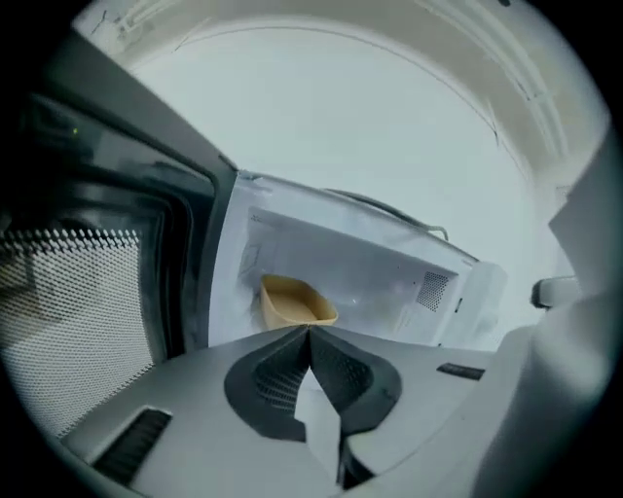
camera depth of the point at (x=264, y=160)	41.6 cm
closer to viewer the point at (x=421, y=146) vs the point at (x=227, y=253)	the point at (x=227, y=253)
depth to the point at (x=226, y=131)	39.8 cm
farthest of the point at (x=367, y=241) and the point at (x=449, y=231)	the point at (x=449, y=231)
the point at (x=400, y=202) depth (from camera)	45.4 cm
